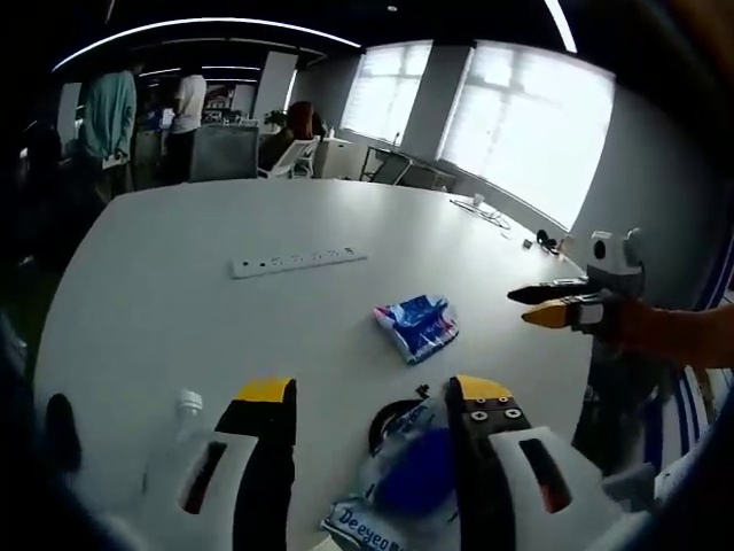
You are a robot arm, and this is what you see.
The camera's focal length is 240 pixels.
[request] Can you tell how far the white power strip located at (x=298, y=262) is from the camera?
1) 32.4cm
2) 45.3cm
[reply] 2
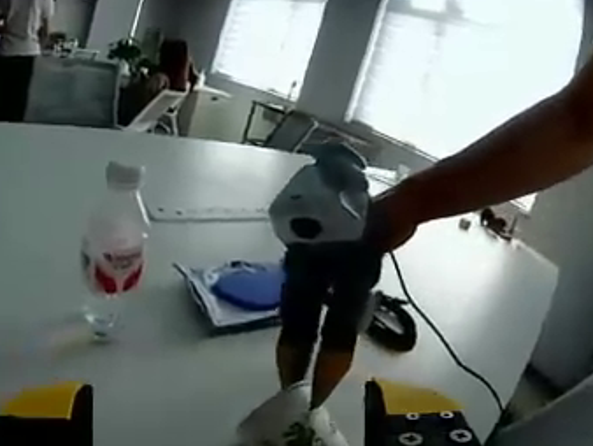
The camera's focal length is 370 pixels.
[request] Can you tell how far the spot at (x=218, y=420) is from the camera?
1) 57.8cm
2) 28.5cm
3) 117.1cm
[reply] 2
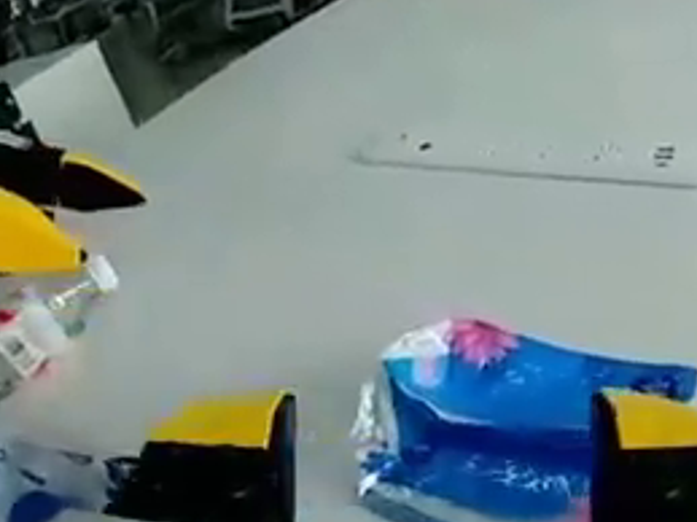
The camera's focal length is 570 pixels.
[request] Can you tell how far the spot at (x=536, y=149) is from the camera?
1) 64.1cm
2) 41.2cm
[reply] 2
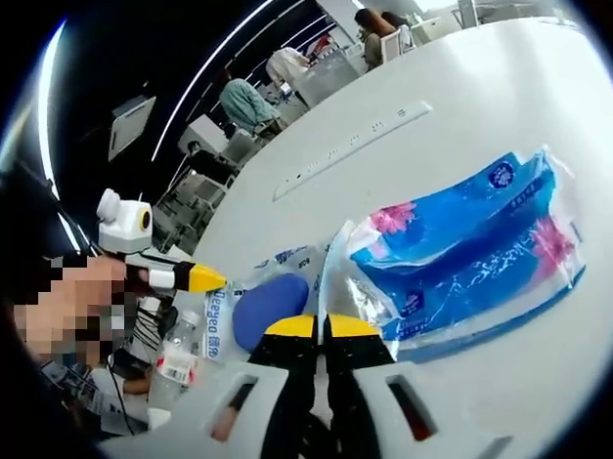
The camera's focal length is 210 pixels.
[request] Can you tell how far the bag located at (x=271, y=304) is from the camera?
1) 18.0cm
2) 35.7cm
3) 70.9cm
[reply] 1
